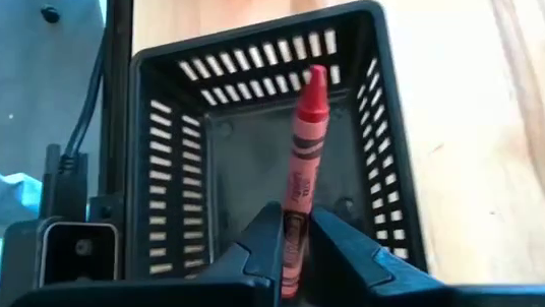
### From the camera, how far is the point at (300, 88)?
18.1 cm.

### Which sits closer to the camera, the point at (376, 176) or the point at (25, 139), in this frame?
The point at (376, 176).

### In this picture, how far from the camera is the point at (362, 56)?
15.0 cm.

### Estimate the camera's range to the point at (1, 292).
14.7 cm.

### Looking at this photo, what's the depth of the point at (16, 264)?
14.8 cm.

